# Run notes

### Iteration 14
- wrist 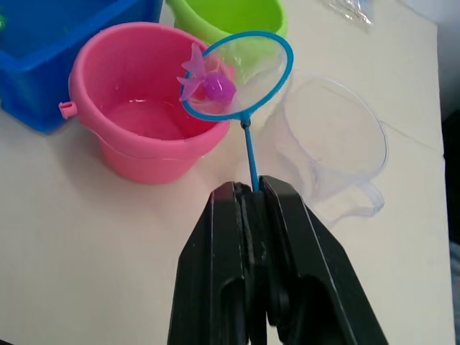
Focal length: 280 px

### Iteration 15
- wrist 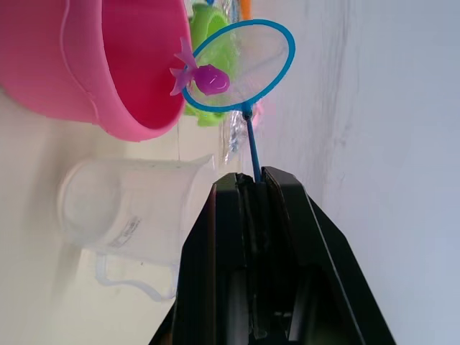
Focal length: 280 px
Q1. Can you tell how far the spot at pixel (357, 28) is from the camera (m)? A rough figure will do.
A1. 0.64 m.

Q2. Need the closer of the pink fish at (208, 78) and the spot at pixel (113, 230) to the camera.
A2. The pink fish at (208, 78).

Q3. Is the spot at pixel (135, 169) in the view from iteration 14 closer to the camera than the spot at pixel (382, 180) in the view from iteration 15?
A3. Yes.

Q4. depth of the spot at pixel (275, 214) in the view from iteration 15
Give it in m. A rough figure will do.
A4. 0.07 m.

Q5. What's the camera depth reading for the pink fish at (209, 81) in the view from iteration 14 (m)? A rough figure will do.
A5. 0.18 m.

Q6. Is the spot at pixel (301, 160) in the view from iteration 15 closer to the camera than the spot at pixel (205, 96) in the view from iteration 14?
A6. No.

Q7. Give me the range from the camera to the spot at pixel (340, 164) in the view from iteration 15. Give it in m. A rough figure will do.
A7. 0.72 m.

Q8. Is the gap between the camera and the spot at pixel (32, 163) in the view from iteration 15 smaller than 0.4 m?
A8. Yes.

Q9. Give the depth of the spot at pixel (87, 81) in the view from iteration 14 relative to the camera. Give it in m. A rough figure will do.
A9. 0.19 m.

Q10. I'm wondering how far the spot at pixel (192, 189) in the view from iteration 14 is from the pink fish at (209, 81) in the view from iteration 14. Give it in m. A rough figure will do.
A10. 0.10 m.

